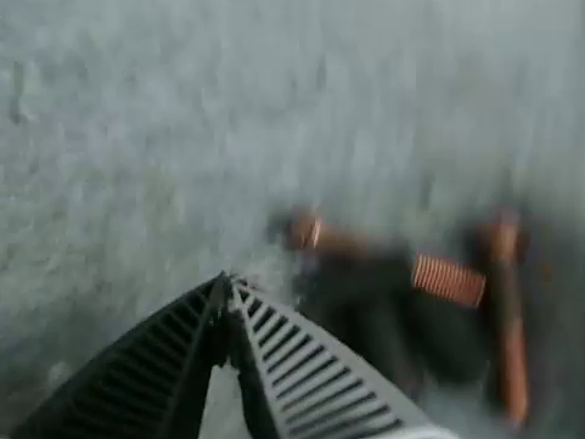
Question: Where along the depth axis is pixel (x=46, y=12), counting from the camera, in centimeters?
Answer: Pixel (x=46, y=12) sits about 28.1 cm away.

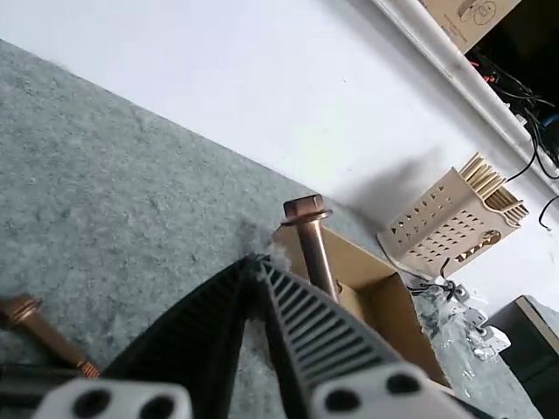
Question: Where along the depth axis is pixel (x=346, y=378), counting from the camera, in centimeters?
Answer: Pixel (x=346, y=378) sits about 7.8 cm away.

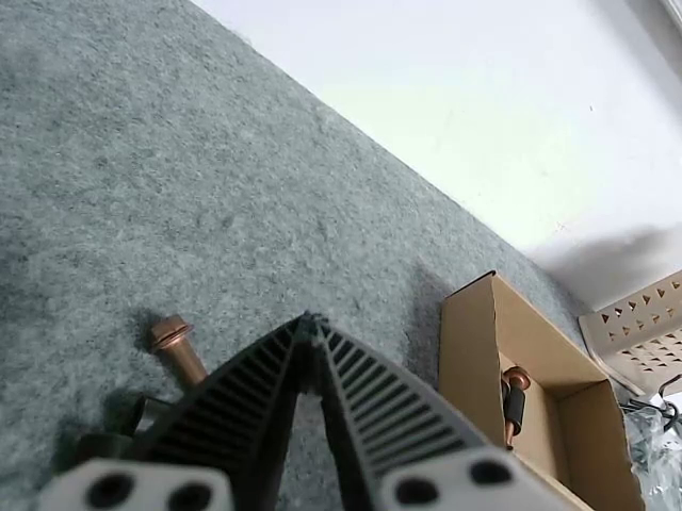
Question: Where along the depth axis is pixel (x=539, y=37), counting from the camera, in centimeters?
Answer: Pixel (x=539, y=37) sits about 39.6 cm away.

